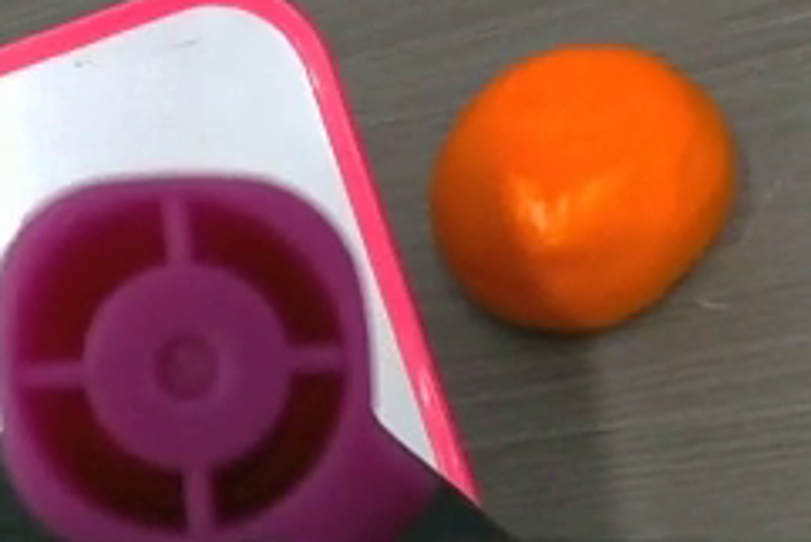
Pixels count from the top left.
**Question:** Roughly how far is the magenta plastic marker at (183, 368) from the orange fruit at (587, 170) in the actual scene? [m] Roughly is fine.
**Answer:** 0.29 m

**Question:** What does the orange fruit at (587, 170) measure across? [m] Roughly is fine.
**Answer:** 0.07 m

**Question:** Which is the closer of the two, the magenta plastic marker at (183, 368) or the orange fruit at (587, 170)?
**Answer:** the magenta plastic marker

